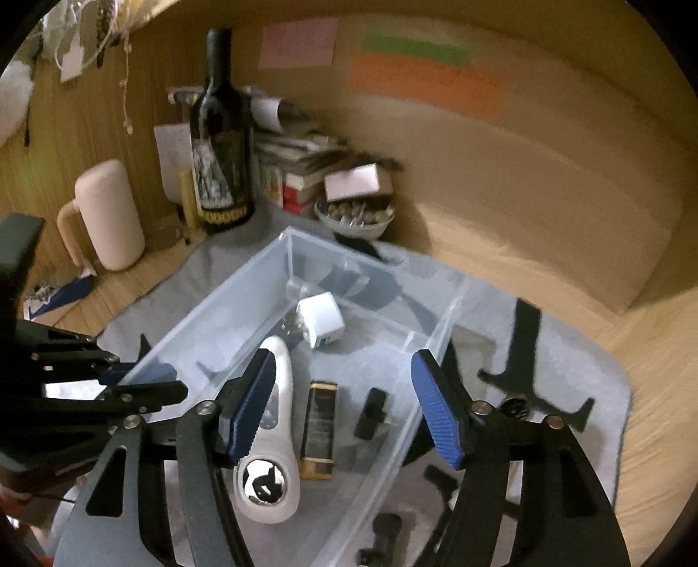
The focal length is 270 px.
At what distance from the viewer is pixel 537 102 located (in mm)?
194

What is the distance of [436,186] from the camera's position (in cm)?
33.4

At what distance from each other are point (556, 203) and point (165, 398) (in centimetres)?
44.2

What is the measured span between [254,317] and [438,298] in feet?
0.527

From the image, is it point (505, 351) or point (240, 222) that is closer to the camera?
point (505, 351)

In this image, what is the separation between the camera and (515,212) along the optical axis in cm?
29.3

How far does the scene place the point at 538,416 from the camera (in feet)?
0.631

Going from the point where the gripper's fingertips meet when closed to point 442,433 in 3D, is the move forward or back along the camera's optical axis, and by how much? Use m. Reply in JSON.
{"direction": "back", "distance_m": 0.055}

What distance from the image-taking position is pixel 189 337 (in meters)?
0.163

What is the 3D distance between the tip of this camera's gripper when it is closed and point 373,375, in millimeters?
104

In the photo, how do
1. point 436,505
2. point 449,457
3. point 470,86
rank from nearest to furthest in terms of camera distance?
point 449,457 → point 436,505 → point 470,86

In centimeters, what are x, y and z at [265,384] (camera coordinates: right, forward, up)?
(-3.2, 9.9, -3.9)

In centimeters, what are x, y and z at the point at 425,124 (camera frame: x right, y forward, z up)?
(10.6, 29.0, 21.1)

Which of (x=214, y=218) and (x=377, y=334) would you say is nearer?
(x=377, y=334)

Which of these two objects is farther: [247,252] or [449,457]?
[247,252]

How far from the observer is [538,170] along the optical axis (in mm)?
245

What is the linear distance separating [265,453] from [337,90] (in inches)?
16.79

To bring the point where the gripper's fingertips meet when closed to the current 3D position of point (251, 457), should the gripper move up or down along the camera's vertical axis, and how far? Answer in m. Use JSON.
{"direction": "down", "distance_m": 0.065}

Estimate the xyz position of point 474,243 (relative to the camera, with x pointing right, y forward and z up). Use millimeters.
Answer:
(188, 351, 64)

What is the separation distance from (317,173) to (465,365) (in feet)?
0.931

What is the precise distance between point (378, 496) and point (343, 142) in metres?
0.395

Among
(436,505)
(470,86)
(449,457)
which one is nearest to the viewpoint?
(449,457)

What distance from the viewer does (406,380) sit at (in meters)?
0.222

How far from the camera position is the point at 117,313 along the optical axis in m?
0.241

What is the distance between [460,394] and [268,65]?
0.507 metres

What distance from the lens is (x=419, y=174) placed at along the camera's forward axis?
1.106 feet

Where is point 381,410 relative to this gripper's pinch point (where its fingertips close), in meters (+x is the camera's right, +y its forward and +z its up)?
(0.029, 0.066, -0.061)
